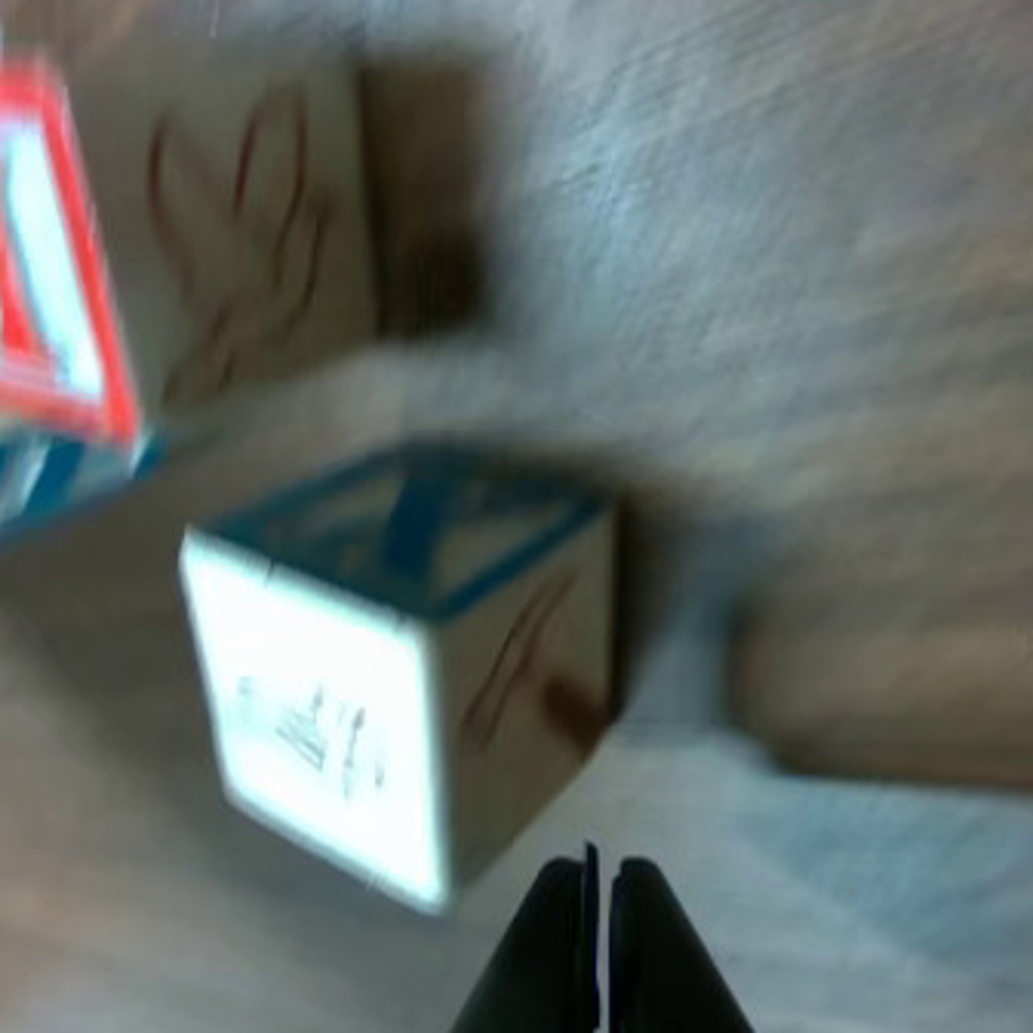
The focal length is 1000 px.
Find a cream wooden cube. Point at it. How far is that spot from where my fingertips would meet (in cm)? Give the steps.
Where the fingertips would meet: pixel (600, 904), depth ~ 9.5 cm
Cream wooden cube: pixel (130, 198), depth ~ 7.8 cm
Ahead = object depth - fingertip depth = 7.8 - 9.5 = -1.7 cm
Right of the fingertips ~ -3.7 cm
Down from the fingertips ~ -6.2 cm
Total distance = sqrt(ahead**2 + right**2 + down**2) = sqrt((-1.7)**2 + (-3.7)**2 + (-6.2)**2) = 7.4 cm
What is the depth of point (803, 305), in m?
0.081
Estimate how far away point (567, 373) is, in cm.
9.6
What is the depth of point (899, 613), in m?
0.087
